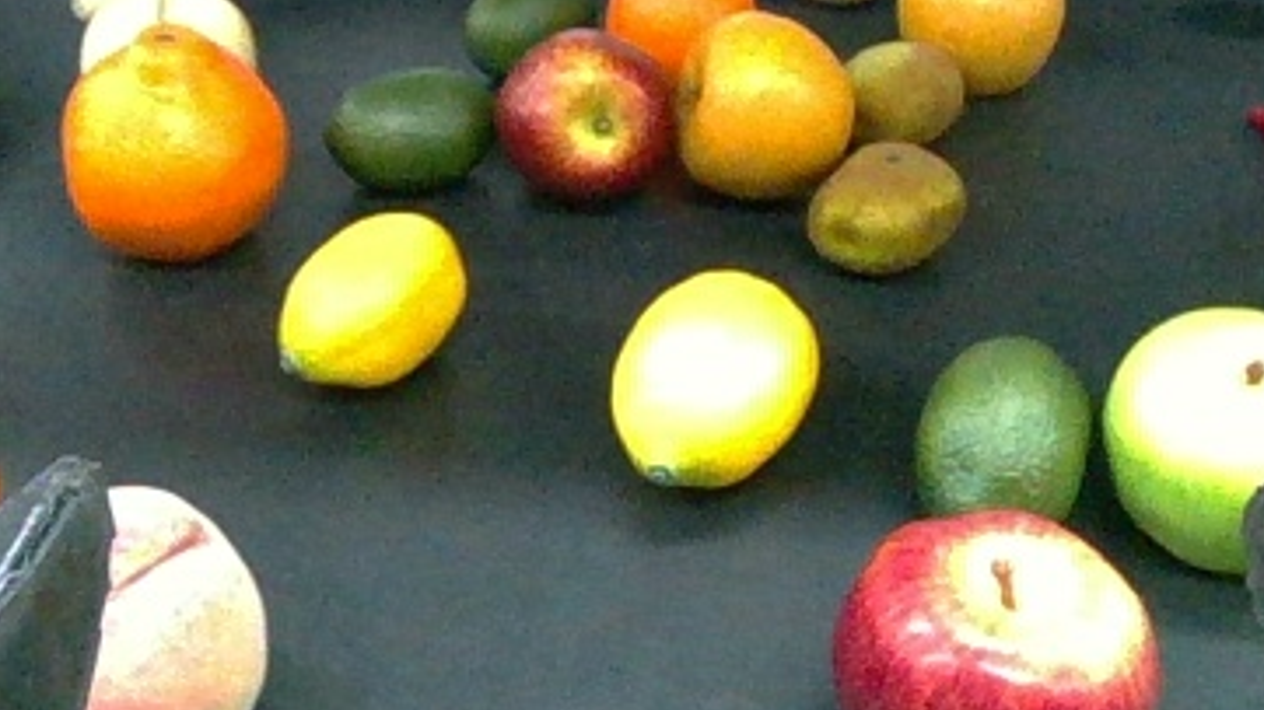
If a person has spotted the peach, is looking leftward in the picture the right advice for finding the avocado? no
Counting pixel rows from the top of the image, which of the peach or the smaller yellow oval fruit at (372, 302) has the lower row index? the smaller yellow oval fruit
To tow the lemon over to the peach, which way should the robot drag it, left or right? left
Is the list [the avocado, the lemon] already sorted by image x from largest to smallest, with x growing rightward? yes
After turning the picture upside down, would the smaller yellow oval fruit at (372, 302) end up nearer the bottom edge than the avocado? yes
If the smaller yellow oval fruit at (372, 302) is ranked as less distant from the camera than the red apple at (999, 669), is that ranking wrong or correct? wrong
